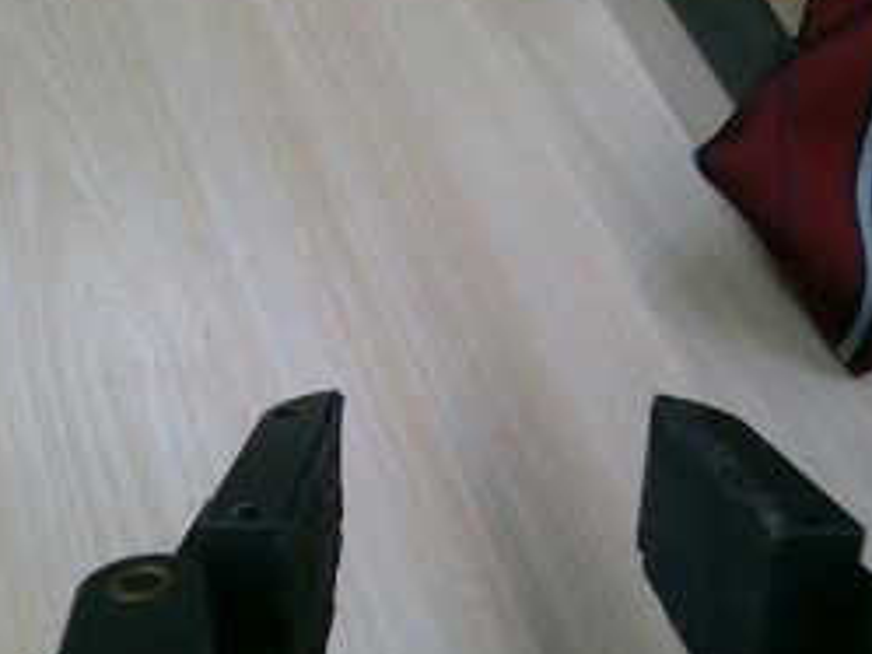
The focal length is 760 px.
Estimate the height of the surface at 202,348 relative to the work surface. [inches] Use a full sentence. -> Relative to the work surface, the height of the surface at 202,348 is 0.0 in.
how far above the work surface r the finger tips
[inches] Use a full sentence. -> The fingertips are 2.2 in off the work surface.
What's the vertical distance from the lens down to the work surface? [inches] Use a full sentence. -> The camera is 6.5 in above the work surface.
